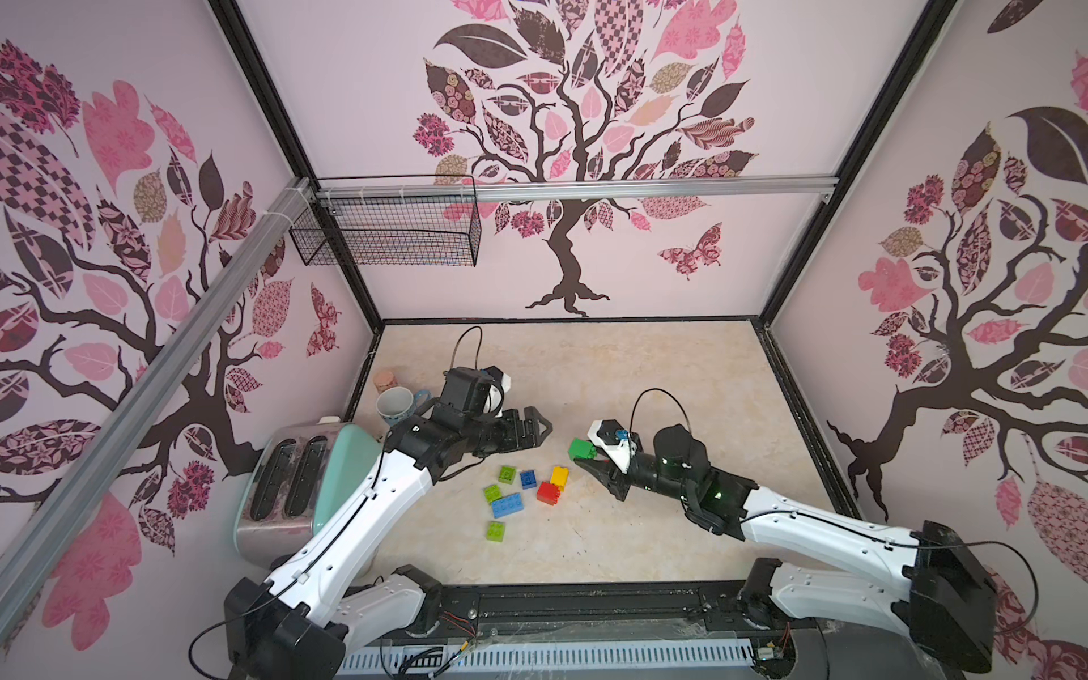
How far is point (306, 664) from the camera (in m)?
0.389
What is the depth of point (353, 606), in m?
0.513
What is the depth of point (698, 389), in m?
1.079
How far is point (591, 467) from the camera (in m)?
0.683
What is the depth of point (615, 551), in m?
0.824
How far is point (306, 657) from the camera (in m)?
0.385
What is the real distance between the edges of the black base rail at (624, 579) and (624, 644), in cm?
10.4
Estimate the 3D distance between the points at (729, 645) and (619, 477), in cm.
38.5
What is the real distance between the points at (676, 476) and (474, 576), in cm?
46.5
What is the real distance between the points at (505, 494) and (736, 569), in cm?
48.7
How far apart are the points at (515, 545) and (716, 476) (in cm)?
43.9
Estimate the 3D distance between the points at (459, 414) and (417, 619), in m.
0.343
